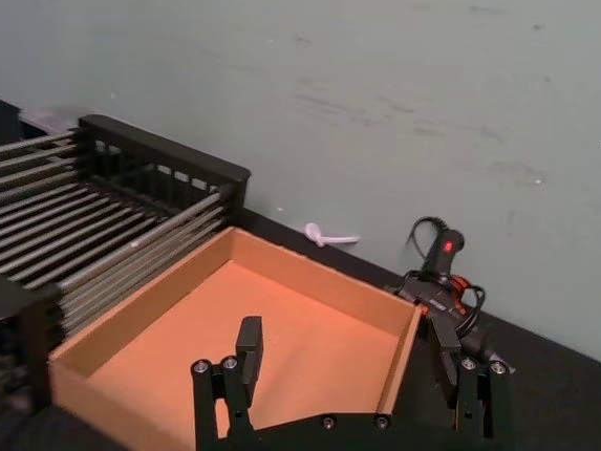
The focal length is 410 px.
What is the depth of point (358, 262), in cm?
48.6
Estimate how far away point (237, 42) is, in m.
0.476
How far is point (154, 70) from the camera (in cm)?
53.7
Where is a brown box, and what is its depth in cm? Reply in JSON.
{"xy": [340, 335], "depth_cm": 37.2}
